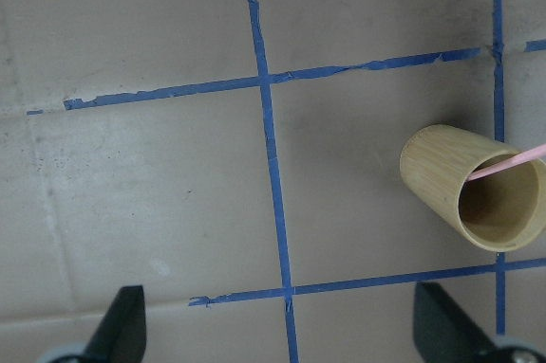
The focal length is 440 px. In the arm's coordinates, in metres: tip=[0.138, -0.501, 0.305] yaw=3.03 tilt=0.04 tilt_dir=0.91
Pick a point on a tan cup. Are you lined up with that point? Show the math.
Tan cup: pixel (498, 210)
Spot straight below the gripper: (262, 152)
Gap right in the image ≈ 0.209 m
Gap up in the image ≈ -0.043 m
Image right, in the arm's axes = (cos(yaw), sin(yaw)) = (cos(3.03), sin(3.03)) = (-0.994, 0.111)
Image up, in the arm's axes = (-sin(yaw), cos(yaw)) = (-0.111, -0.994)
Move = gap right × image right + gap up × image up = 0.209 × (-0.994, 0.111) + (-0.043) × (-0.111, -0.994) = (-0.203, 0.066) m
New position = tip + move = (0.138, -0.501) + (-0.203, 0.066) = (-0.065, -0.435) m
Length of the move = √((-0.203)² + 0.066²) = 0.213 m
Lined up (within 0.02 m)? 0.213 ≥ 0.02, so no
